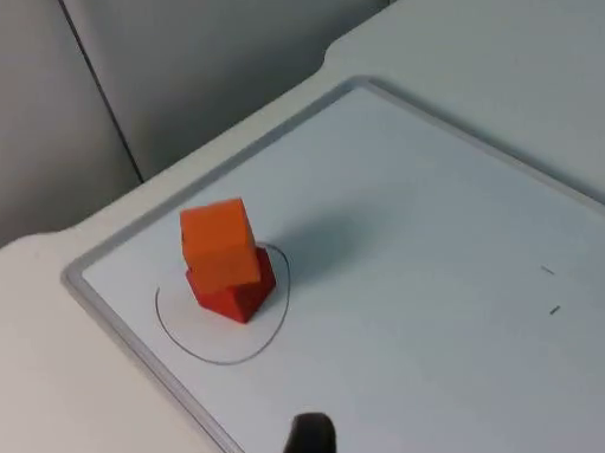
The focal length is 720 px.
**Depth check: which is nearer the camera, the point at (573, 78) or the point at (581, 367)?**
The point at (581, 367).

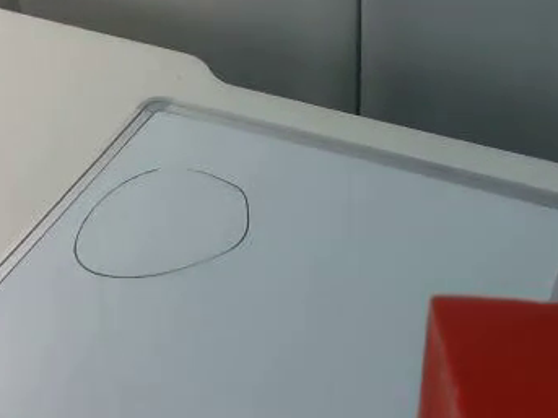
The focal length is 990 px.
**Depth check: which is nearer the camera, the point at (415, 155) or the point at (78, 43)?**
The point at (415, 155).

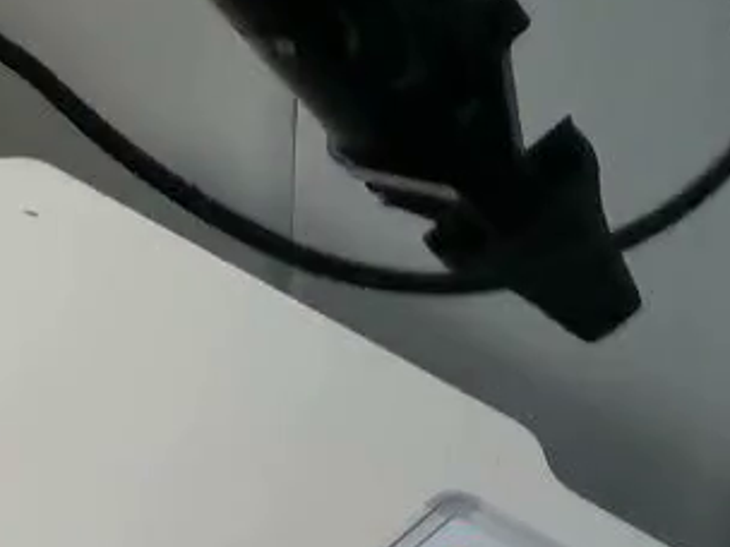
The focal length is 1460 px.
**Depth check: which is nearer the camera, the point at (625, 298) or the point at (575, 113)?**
The point at (625, 298).

